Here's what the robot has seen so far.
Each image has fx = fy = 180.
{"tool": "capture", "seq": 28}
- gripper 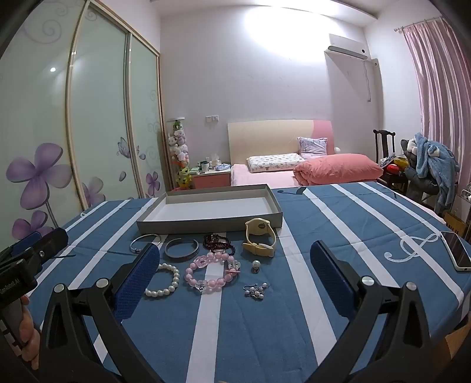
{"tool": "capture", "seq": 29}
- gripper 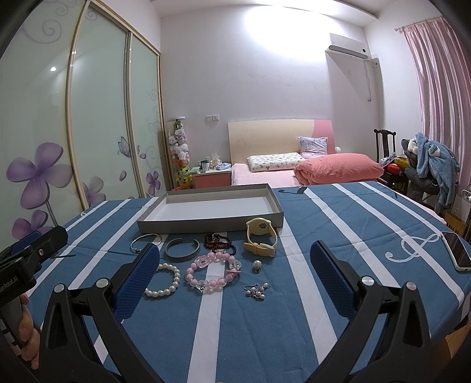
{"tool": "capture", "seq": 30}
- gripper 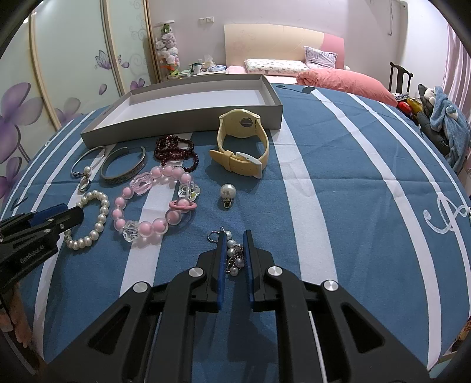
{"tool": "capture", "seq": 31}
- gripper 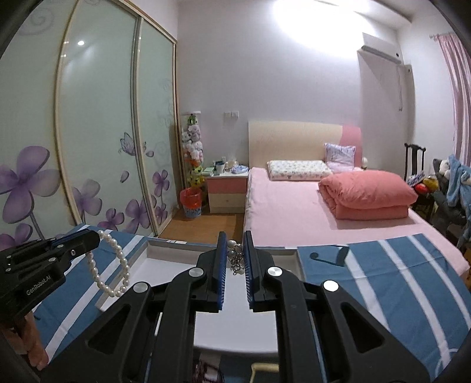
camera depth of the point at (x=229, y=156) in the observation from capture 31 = 2.226 m
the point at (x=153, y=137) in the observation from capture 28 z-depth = 1.983 m
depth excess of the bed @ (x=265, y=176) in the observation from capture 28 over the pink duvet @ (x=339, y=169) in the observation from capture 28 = 0.635 m
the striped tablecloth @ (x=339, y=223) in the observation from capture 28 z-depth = 0.347 m
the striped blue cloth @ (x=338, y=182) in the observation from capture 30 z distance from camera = 0.161 m
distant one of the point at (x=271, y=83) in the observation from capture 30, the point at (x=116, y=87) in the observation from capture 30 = the point at (x=116, y=87) in the observation from capture 30
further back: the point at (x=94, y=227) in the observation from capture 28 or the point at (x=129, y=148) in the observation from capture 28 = the point at (x=129, y=148) in the observation from capture 28
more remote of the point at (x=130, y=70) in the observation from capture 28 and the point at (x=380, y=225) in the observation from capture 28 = the point at (x=130, y=70) in the observation from capture 28
